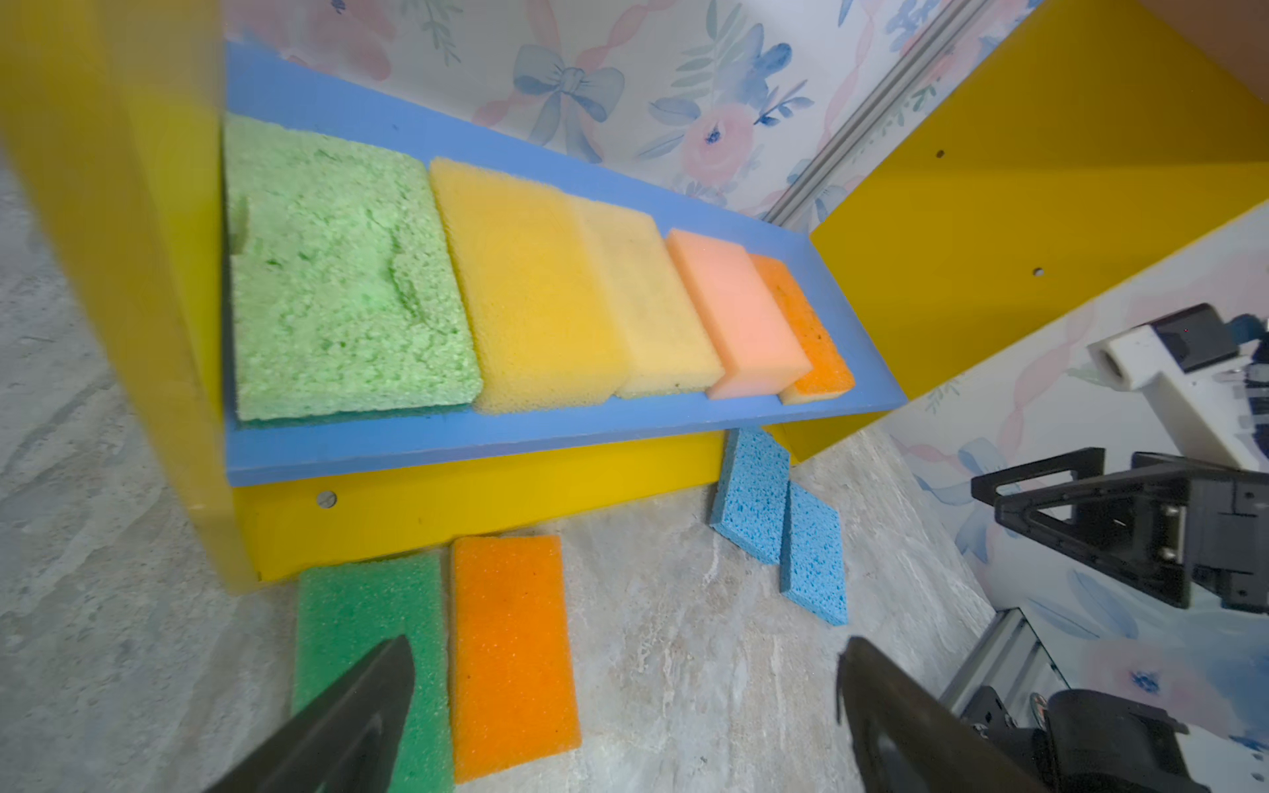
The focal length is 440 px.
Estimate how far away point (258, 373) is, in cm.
12.9
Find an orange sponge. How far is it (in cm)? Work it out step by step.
Position in the image: (513, 695)
Endpoints: (453, 660), (570, 653)
Span in pixels = √((570 − 453)² + (660 − 653)²) = 117 px
Real span ≈ 6.8 cm
Distance = focal length × real span ÷ span in pixels = 440 × 6.8 ÷ 117 = 25.6 cm
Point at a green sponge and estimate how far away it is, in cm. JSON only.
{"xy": [350, 318], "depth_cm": 15.0}
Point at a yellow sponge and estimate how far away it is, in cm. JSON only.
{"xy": [552, 359], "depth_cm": 18.1}
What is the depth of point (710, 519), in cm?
40.5
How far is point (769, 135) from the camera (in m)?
0.72
